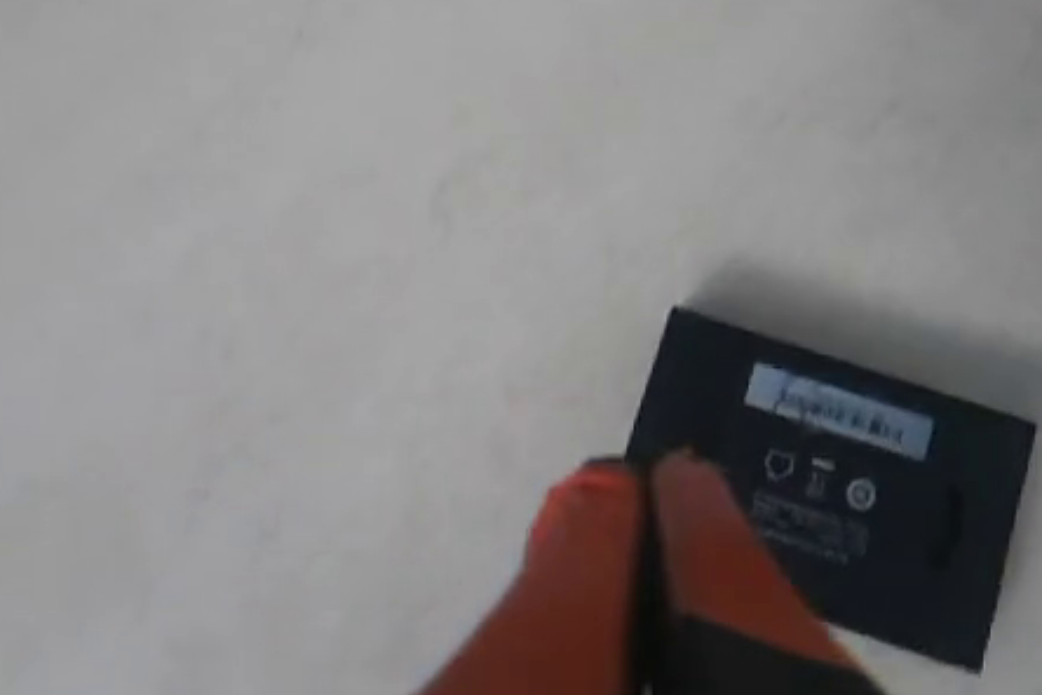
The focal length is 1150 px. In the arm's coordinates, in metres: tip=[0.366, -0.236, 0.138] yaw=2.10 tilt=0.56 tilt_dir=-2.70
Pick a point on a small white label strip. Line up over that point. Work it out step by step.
Small white label strip: at (838, 414)
Spot straight below the gripper: (608, 501)
Gap right in the picture ≈ 0.049 m
Gap up in the picture ≈ 0.019 m
Picture right, in the arm's axes = (cos(yaw), sin(yaw)) = (cos(2.10), sin(2.10)) = (-0.505, 0.863)
Picture up, in the arm's axes = (-sin(yaw), cos(yaw)) = (-0.863, -0.505)
Move = gap right · picture right + gap up · picture up = 0.049 · (-0.505, 0.863) + 0.019 · (-0.863, -0.505) = (-0.041, 0.033) m
Goal = tip + move = (0.366, -0.236) + (-0.041, 0.033) = (0.325, -0.203) m
Distance to move = √((-0.041)² + 0.033²) = 0.053 m
Lined up to begin with (within 0.02 m)? 0.053 ≥ 0.02, so no
